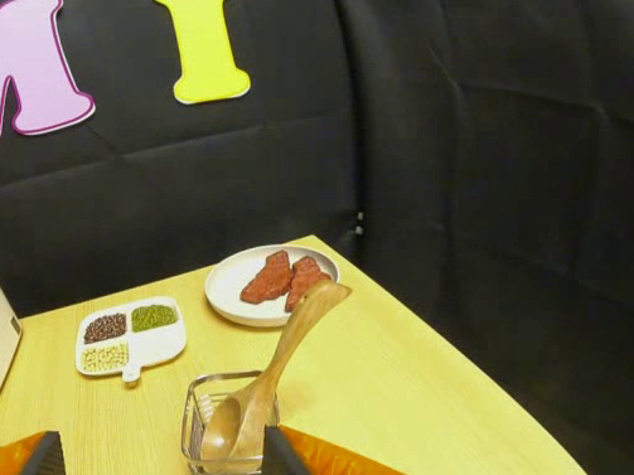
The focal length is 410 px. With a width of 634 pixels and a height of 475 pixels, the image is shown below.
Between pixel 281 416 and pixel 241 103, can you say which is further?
pixel 241 103

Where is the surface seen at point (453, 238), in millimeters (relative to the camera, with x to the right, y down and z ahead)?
(331, -1, 920)

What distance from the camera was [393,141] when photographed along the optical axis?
3.098ft

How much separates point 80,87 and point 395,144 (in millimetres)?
700

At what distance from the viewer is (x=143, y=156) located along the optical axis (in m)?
0.680

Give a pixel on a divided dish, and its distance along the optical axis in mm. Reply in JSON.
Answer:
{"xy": [130, 338], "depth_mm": 484}

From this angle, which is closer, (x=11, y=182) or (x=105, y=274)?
(x=11, y=182)

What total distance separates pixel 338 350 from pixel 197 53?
0.643 metres

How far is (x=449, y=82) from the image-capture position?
78.7 cm

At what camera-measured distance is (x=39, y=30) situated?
0.482m

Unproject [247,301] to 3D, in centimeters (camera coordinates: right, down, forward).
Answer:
(-10.0, 10.7, 57.8)

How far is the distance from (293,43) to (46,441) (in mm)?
918

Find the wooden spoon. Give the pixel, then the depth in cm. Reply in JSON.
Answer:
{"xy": [275, 363], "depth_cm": 29.1}

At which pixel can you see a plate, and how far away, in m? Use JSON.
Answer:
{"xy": [231, 294], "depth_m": 0.598}

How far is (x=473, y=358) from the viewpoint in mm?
945

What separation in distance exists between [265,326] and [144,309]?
18.9 cm

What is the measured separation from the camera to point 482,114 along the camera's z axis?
30.12 inches

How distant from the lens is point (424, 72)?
817mm

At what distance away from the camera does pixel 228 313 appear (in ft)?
1.719

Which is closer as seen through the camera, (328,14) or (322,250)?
(322,250)
